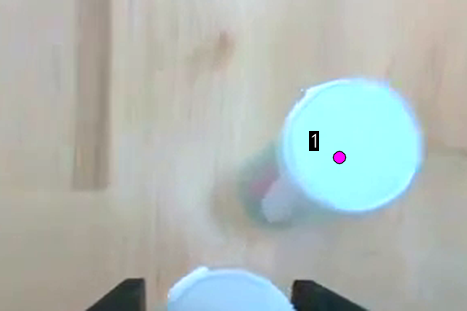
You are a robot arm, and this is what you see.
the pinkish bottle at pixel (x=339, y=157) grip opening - 27 millimetres
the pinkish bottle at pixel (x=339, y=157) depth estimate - 99 millimetres
